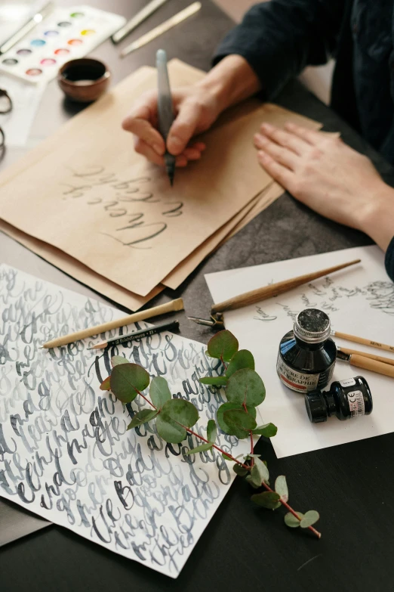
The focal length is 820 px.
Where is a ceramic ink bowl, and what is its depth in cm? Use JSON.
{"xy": [84, 79], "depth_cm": 97.8}
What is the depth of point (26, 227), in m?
0.824
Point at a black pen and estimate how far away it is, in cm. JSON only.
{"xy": [165, 110], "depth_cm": 89.1}
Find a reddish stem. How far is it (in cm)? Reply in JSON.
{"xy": [240, 463], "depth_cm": 64.4}
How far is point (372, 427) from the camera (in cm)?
68.3
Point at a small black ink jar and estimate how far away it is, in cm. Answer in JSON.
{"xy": [307, 352], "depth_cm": 66.9}
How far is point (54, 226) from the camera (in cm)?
82.5
